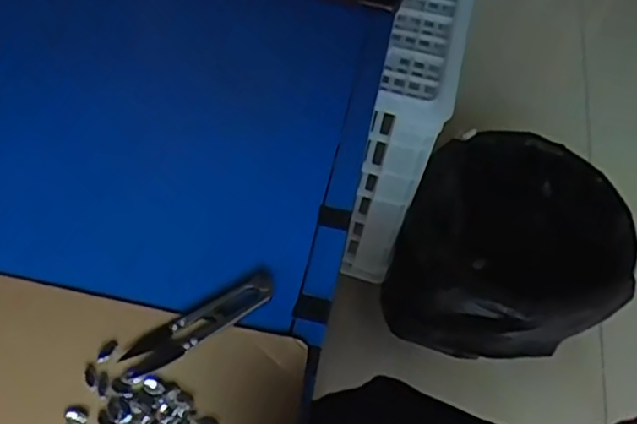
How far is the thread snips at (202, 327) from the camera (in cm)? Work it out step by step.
Edges: (120, 376), (273, 290)
Real size ≈ 10.8 cm
Apparent size = √((273 - 120)² + (376 - 290)²) = 176 px
Focal length ≈ 620 px
Distance from the camera = focal length × real size / apparent size = 620 × 10.8 / 176 = 38.0 cm
